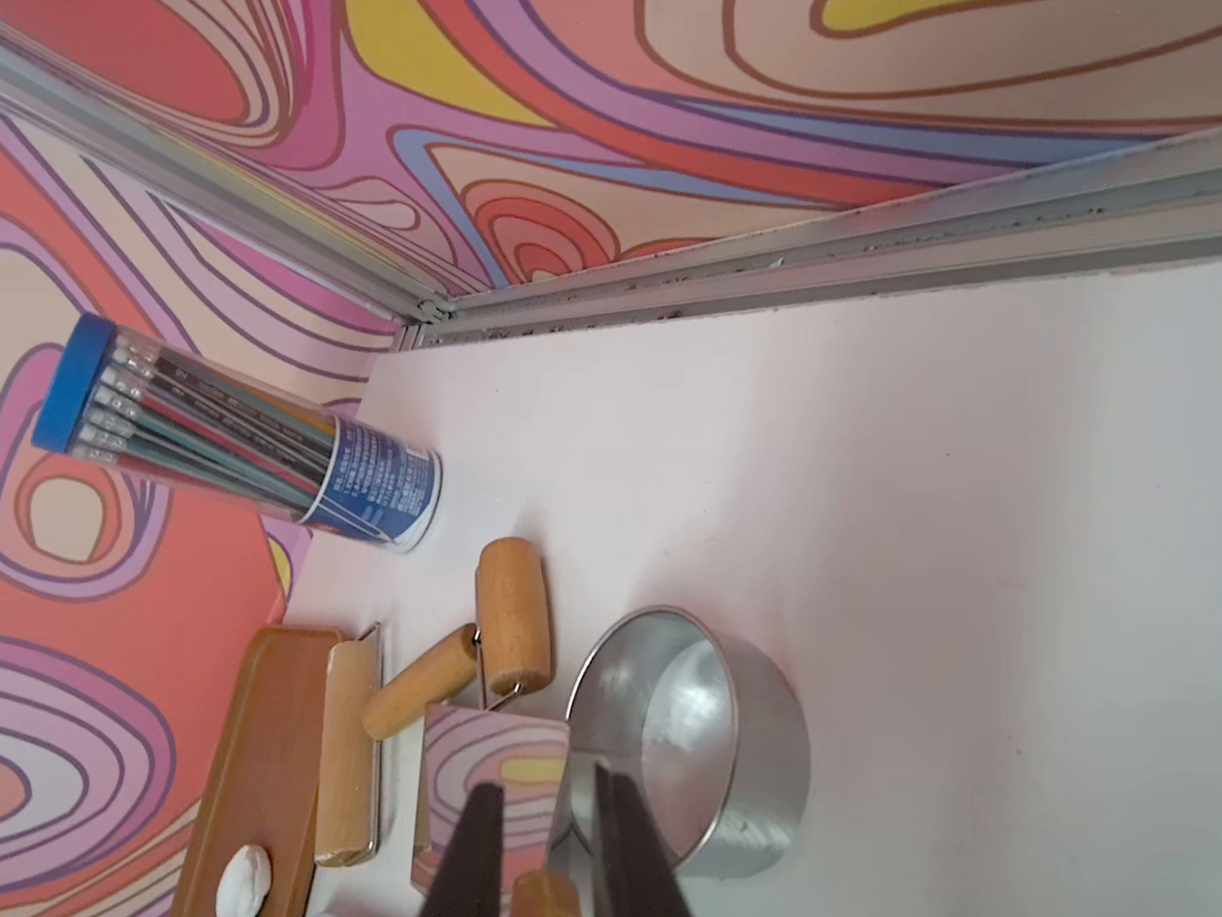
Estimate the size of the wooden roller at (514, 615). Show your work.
True size ≈ 6.6 cm
Opposite edges: (510, 537), (518, 693)
Size in the image = √((518 − 510)² + (693 − 537)²) = 156 px
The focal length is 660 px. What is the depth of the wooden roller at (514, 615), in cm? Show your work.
Depth = focal length × true size ÷ size in the image = 660 × 6.6 ÷ 156 = 27.9 cm
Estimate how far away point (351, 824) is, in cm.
34.2
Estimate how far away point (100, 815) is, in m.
0.527
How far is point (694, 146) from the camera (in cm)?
28.4
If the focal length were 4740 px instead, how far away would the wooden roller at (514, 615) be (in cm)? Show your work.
Depth = focal length × true size ÷ size in the image = 4740 × 6.6 ÷ 156 = 200.5 cm
